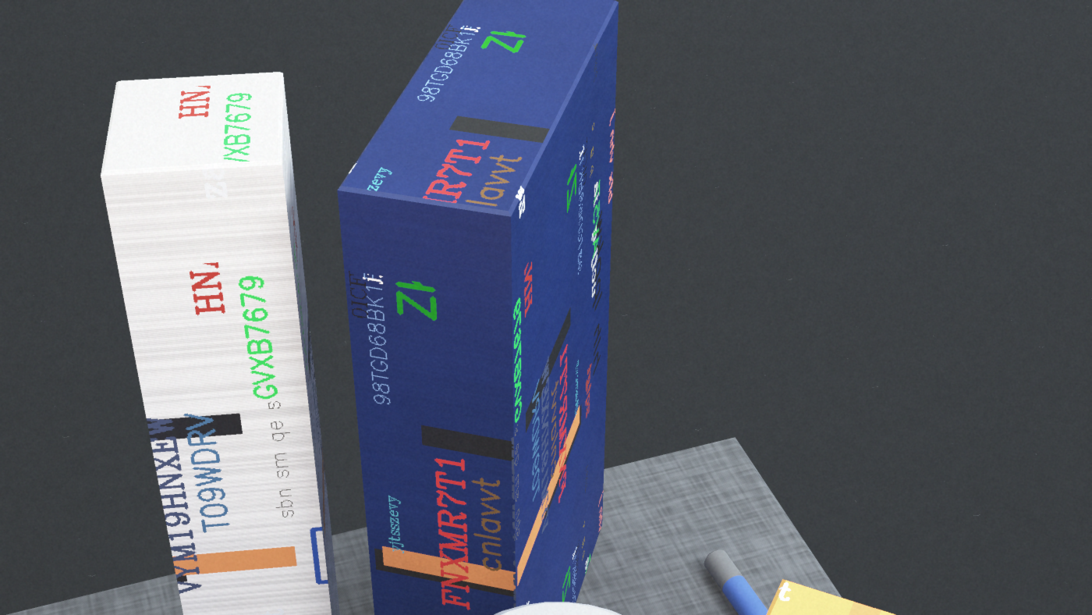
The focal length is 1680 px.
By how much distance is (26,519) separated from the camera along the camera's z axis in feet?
6.045

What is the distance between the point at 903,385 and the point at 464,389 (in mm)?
1704

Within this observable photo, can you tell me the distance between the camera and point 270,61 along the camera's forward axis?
8.736 ft

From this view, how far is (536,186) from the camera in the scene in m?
0.373

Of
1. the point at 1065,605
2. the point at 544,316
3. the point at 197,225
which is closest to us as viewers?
the point at 197,225

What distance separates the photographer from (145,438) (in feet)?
6.395

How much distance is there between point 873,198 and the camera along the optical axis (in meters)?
2.353

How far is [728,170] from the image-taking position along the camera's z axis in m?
2.410

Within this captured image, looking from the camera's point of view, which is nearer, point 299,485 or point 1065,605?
point 299,485

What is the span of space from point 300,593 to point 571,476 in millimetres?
83

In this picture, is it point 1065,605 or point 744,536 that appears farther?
point 1065,605

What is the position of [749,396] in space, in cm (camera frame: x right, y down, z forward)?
(24.5, 10.6, 201.2)

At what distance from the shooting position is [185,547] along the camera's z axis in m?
0.433

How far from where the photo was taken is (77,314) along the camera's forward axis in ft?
7.008

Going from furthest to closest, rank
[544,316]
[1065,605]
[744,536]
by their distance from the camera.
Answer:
[1065,605] > [744,536] > [544,316]

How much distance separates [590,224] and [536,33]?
5.5 centimetres

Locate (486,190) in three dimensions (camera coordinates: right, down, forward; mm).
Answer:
(-13, -25, 360)

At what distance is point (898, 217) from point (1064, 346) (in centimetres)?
32.6

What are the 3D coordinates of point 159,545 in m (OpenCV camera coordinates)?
(-0.418, 0.258, 1.811)

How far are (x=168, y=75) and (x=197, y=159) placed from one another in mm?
2341

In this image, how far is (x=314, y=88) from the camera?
2.594 meters

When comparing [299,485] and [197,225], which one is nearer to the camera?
[197,225]

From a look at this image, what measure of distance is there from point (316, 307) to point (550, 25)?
1.755 m
